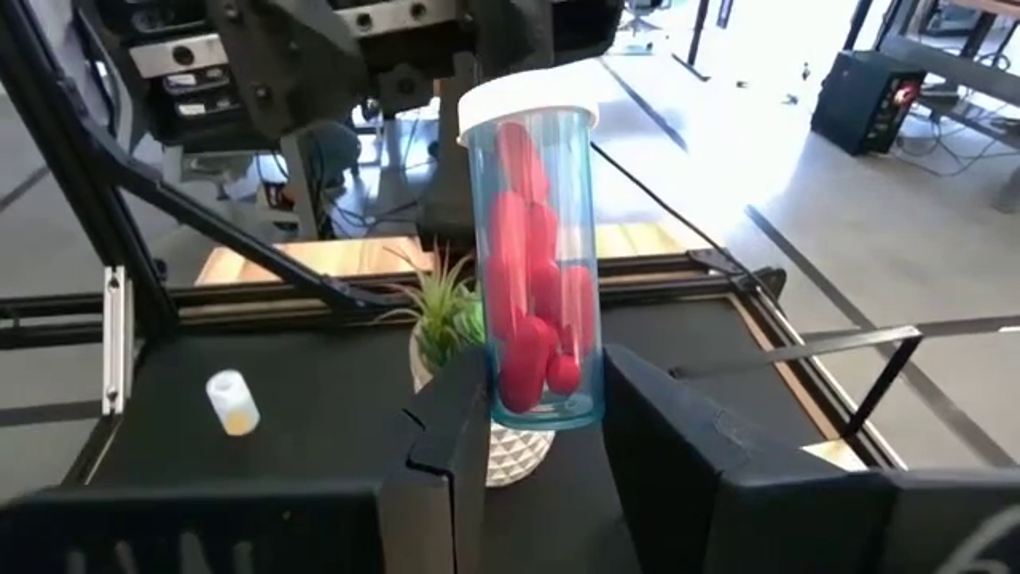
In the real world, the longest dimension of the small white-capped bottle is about 0.067 m.
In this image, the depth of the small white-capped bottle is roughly 0.482 m.
